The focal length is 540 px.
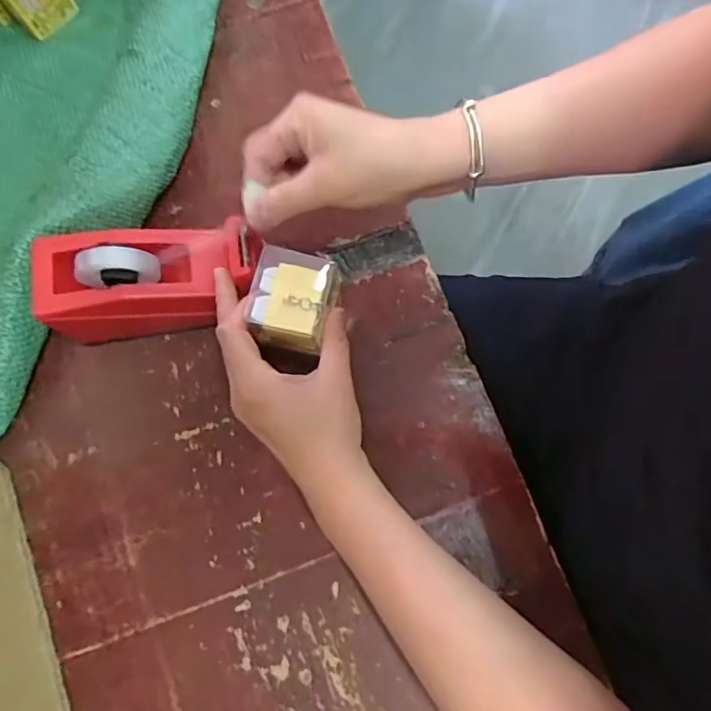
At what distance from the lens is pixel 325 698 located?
356 millimetres

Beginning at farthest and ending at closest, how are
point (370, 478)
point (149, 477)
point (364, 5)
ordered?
point (364, 5), point (149, 477), point (370, 478)

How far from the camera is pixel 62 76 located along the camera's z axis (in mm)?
470

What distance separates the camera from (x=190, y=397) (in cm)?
40.2

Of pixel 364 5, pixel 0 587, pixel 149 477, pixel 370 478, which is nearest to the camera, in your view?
pixel 370 478

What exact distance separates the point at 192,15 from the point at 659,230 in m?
0.500

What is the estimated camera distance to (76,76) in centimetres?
47.0

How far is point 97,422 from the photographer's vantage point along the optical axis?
1.302 feet

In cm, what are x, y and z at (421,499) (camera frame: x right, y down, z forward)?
(4.7, 10.2, 38.5)

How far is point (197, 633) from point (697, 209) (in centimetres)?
56.6

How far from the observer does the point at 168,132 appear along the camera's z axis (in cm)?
41.0

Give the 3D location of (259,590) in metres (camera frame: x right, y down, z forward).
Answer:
(-0.066, 0.161, 0.371)

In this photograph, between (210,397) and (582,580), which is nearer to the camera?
(582,580)

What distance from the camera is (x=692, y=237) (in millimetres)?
529

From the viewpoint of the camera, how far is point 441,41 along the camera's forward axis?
4.309 ft

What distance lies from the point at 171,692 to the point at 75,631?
0.076 metres

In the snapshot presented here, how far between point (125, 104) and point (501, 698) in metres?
0.451

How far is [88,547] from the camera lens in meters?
0.376

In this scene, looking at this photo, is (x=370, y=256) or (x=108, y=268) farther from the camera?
(x=370, y=256)

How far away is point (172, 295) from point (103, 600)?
0.212 m

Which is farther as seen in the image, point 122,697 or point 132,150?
point 132,150

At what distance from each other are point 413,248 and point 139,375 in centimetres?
22.9

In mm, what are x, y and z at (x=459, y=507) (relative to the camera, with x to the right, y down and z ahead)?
(73, 107, 382)
